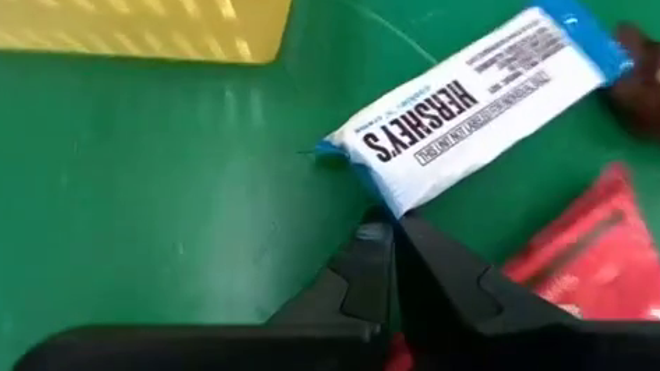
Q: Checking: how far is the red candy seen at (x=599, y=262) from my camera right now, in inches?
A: 4.2 inches
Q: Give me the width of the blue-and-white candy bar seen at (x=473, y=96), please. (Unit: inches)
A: 1.1 inches
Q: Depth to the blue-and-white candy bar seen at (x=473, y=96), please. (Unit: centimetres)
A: 11.2 centimetres
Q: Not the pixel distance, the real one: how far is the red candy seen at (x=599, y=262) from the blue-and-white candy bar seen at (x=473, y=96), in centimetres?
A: 5.0 centimetres
